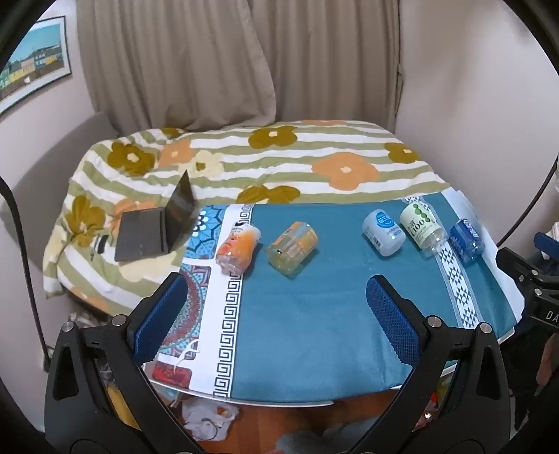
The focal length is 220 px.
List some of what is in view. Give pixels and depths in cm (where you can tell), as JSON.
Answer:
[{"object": "open laptop", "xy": [157, 227], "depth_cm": 73.2}, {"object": "blue cloth", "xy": [314, 314], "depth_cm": 30.8}, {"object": "flowered striped cover", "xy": [262, 156], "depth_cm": 99.3}, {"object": "orange cup", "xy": [237, 247], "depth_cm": 34.5}, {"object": "clear yellow-labelled cup", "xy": [292, 249]}, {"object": "dark blue cup", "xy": [466, 239]}]

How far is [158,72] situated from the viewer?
39.82 inches

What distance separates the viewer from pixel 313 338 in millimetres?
280

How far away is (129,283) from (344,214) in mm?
693

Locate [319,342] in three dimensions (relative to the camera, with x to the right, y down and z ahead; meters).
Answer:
(0.062, 0.191, 0.274)

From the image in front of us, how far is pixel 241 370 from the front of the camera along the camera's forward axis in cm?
24.6

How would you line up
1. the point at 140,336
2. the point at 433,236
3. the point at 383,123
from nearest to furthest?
the point at 140,336 < the point at 433,236 < the point at 383,123

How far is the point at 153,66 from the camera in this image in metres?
0.967

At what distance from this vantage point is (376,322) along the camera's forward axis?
283 millimetres

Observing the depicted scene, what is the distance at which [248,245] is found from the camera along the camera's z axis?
1.179 feet

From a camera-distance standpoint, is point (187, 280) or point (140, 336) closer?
point (140, 336)

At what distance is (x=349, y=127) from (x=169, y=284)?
4.253 feet

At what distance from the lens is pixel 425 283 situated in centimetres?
31.5

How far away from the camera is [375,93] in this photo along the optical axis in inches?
49.24

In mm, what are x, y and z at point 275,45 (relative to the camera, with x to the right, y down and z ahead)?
(-13, -1033, 1023)

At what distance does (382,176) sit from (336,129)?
0.465 meters

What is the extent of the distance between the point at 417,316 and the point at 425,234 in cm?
35.3

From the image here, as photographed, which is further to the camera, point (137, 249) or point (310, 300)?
point (137, 249)
